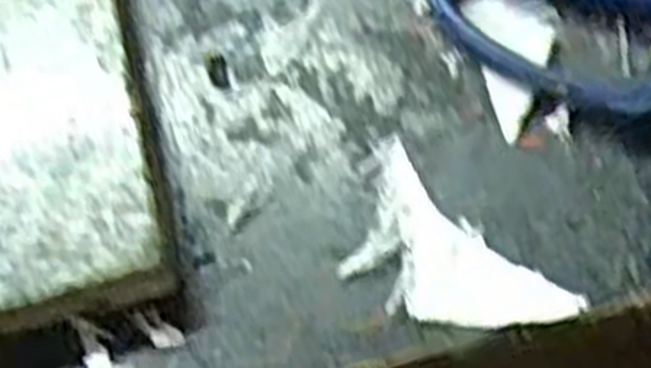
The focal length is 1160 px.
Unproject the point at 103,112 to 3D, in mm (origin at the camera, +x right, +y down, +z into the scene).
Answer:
(-54, -17, 283)

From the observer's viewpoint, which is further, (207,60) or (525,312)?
(207,60)

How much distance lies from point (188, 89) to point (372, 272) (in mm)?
72

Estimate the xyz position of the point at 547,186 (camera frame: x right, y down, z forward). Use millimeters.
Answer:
(53, 1, 279)

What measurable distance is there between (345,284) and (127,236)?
52mm

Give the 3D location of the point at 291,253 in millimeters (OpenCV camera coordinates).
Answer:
(-8, 17, 282)

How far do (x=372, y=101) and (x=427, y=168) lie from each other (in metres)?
0.024

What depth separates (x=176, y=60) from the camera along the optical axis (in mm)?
309

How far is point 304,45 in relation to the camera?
0.304m

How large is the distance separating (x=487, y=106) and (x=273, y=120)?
0.178 ft

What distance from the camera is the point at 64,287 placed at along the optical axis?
268mm

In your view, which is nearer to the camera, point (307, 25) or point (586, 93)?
point (586, 93)

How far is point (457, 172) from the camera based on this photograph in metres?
0.283

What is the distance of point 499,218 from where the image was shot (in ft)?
0.910

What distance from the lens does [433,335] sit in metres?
0.269

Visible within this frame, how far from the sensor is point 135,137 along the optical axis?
0.281 metres

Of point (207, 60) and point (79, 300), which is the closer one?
point (79, 300)

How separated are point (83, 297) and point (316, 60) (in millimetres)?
86

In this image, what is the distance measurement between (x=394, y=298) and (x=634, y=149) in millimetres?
69

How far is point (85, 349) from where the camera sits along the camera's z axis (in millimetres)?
277

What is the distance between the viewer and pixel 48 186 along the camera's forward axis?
0.908ft
